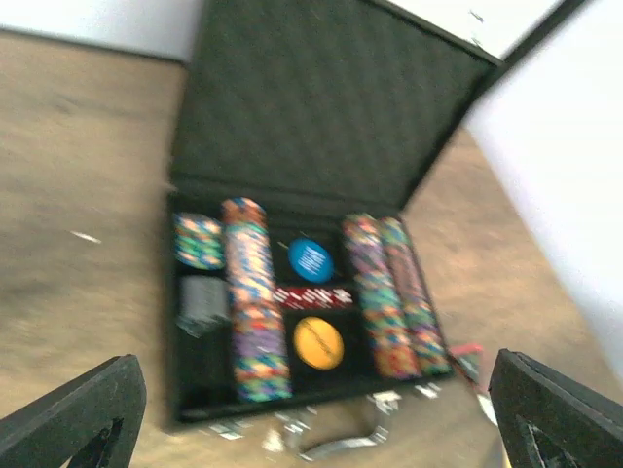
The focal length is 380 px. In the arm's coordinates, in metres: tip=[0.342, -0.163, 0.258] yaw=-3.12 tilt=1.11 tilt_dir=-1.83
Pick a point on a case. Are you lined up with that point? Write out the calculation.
Case: at (323, 106)
Spot straight below the gripper: (155, 458)
Error right in the image ≈ 0.069 m
Error up in the image ≈ 0.281 m
Image right, in the arm's axes = (cos(yaw), sin(yaw)) = (cos(-3.12), sin(-3.12)) = (-1.000, -0.022)
Image up, in the arm's axes = (-sin(yaw), cos(yaw)) = (0.022, -1.000)
Move = error right × image right + error up × image up = 0.069 × (-1.000, -0.022) + 0.281 × (0.022, -1.000) = (-0.063, -0.283) m
New position = tip + move = (0.342, -0.163) + (-0.063, -0.283) = (0.279, -0.446) m
Distance to move = √((-0.063)² + (-0.283)²) = 0.290 m
Lined up (within 0.02 m)? 0.290 ≥ 0.02, so no
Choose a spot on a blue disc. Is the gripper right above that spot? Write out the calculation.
Blue disc: at (310, 260)
Spot straight below the gripper: (155, 458)
Error right in the image ≈ 0.119 m
Error up in the image ≈ 0.192 m
Image right, in the arm's axes = (cos(yaw), sin(yaw)) = (cos(-3.12), sin(-3.12)) = (-1.000, -0.022)
Image up, in the arm's axes = (-sin(yaw), cos(yaw)) = (0.022, -1.000)
Move = error right × image right + error up × image up = 0.119 × (-1.000, -0.022) + 0.192 × (0.022, -1.000) = (-0.115, -0.195) m
New position = tip + move = (0.342, -0.163) + (-0.115, -0.195) = (0.227, -0.358) m
Distance to move = √((-0.115)² + (-0.195)²) = 0.226 m
Lined up (within 0.02 m)? 0.226 ≥ 0.02, so no
